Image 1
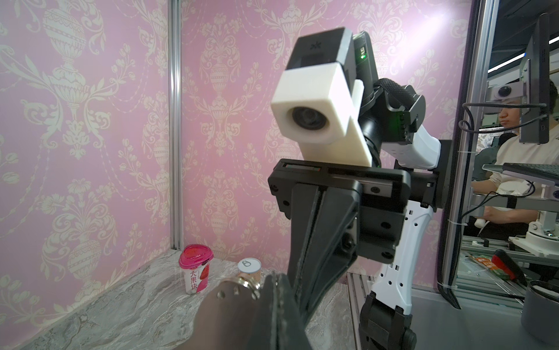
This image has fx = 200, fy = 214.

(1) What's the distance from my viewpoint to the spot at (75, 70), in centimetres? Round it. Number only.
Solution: 50
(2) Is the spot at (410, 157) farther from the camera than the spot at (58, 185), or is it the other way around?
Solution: spot at (58, 185)
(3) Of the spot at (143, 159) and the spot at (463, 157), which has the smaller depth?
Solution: spot at (463, 157)
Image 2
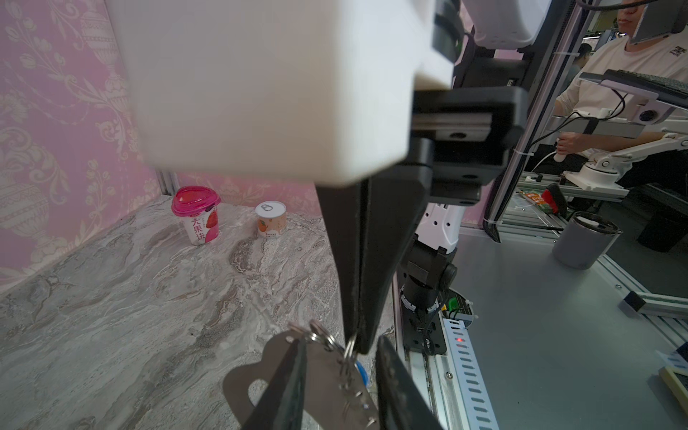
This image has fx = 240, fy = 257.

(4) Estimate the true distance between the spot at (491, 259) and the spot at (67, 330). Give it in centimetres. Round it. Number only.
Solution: 85
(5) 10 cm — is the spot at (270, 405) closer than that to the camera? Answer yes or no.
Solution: yes
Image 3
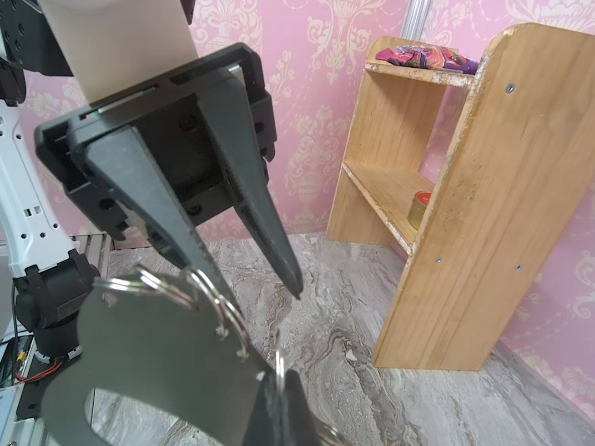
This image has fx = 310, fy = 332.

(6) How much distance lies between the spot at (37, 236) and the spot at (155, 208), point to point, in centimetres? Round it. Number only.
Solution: 37
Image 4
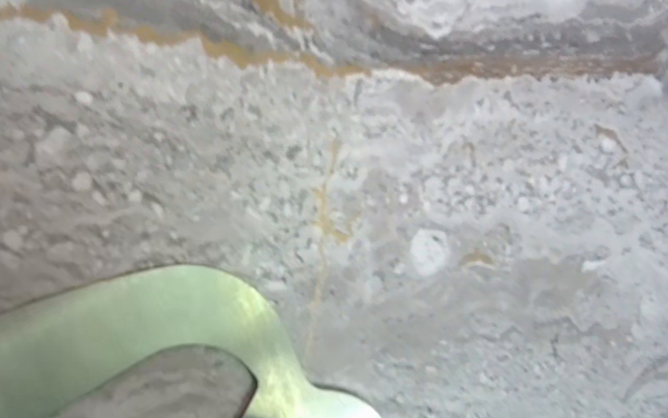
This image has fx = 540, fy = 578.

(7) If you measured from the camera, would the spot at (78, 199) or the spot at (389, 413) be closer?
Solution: spot at (78, 199)
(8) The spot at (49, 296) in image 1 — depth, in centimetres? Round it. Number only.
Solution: 49
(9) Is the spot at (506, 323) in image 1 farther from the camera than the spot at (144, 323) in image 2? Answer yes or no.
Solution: yes
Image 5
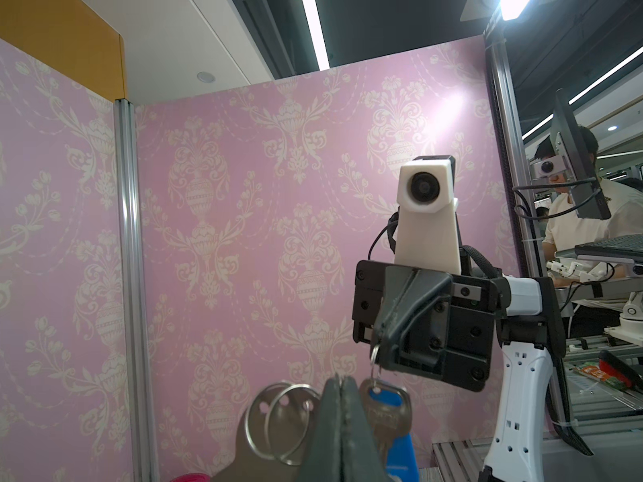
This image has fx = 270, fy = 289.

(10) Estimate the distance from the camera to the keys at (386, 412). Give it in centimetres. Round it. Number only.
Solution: 12
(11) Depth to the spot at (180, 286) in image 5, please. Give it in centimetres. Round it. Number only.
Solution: 76
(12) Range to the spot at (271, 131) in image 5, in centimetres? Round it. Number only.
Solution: 74
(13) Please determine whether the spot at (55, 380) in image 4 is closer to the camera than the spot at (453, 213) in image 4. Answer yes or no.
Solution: yes
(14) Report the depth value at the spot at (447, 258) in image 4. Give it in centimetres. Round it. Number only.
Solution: 13
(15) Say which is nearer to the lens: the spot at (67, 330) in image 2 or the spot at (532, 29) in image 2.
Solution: spot at (532, 29) in image 2
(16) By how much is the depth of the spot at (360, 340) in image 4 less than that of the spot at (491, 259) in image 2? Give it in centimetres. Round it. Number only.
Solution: 49
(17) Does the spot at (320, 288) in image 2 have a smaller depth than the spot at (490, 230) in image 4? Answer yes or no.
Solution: no
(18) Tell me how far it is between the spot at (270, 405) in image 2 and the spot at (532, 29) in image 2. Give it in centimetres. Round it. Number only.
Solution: 36
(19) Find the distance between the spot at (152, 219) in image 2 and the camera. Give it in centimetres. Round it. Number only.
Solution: 65
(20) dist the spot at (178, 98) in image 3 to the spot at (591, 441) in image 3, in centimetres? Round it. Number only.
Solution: 71
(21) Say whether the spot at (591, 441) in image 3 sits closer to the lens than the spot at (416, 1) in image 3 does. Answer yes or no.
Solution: yes
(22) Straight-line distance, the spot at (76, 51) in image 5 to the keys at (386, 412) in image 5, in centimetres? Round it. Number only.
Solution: 225
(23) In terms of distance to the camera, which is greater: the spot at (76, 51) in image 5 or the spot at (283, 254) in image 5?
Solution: spot at (76, 51) in image 5
